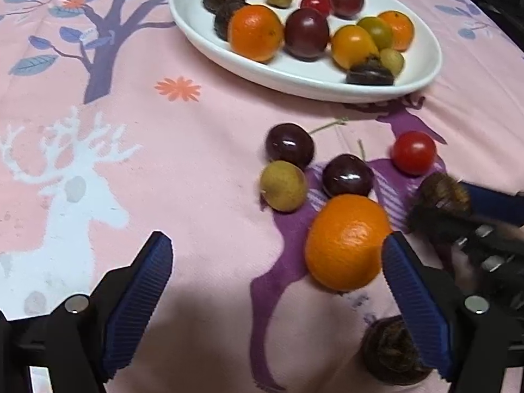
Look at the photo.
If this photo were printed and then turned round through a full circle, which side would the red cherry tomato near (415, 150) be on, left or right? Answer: Right
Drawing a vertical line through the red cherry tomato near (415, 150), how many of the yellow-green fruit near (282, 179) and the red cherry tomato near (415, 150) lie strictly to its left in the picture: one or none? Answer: One
